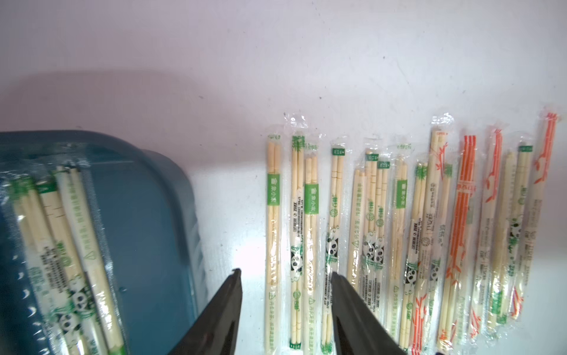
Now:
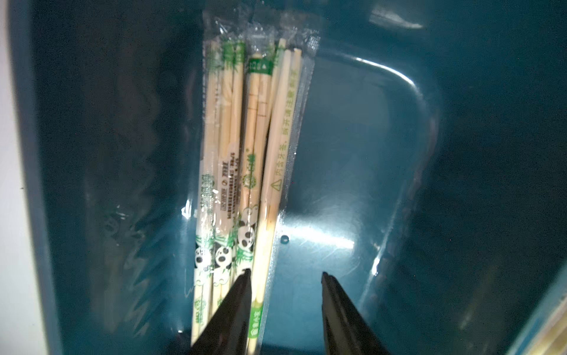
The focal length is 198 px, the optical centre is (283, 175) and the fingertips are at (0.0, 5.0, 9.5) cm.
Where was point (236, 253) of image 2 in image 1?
[78, 316]
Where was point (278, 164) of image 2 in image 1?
[85, 242]
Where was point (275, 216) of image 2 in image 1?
[103, 276]
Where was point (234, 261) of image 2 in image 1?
[80, 321]
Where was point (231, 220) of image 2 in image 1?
[65, 293]
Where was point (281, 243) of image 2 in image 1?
[121, 293]
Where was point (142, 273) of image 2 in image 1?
out of view
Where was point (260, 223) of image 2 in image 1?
[92, 285]
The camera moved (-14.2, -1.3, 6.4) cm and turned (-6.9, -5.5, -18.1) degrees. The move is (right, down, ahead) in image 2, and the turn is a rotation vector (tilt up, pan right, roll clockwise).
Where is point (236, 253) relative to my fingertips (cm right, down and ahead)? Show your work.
Match in image 1: (78, 316)
Lens distortion: small
With the camera's turn undone = (78, 316) rotated by (6.9, 5.5, 18.1) degrees = (98, 216)
Shift in x = 98 − 236 = -138 px
Pixels from centre = 98 − 283 = -185 px
Depth = (focal length × move right − pixels from centre × move ahead) / shift = (198 × (-14.2) − (-185) × 6.4) / (-138) = (-2811.6 − (-1184)) / (-138) = -1627.6 / (-138) = 11.8 cm
Right of the camera ≈ -2.8 cm
Down from the camera ≈ 4.4 cm
From the fingertips = (right, down, depth) − fingertips = (-2.8, 4.4, 11.8) − (0.0, 5.0, 9.5) = (-2.8, -0.6, 2.3) cm
If I closed now, would that point be between the fingertips? no
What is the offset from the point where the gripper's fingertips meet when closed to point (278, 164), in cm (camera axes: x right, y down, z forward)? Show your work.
Match in image 1: (85, 242)
Lens distortion: small
With the camera's turn undone = (85, 242) rotated by (6.9, 5.5, 18.1) degrees = (116, 157)
Shift in x = 116 − 278 = -162 px
Pixels from centre = 116 − 283 = -167 px
Depth = (focal length × move right − pixels from centre × move ahead) / shift = (198 × (-14.2) − (-167) × 6.4) / (-162) = (-2811.6 − (-1068.8)) / (-162) = -1742.8 / (-162) = 10.8 cm
Right of the camera = (x − centre x) × depth / focal length = (278 − 283) × 10.8 / 198 = -0.3 cm
Down from the camera = (y − centre y) × depth / focal length = (164 − 175) × 10.8 / 198 = -0.6 cm
From the fingertips = (right, down, depth) − fingertips = (-0.3, -0.6, 10.8) − (0.0, 5.0, 9.5) = (-0.3, -5.6, 1.3) cm
If I closed now, would that point be between the fingertips? no
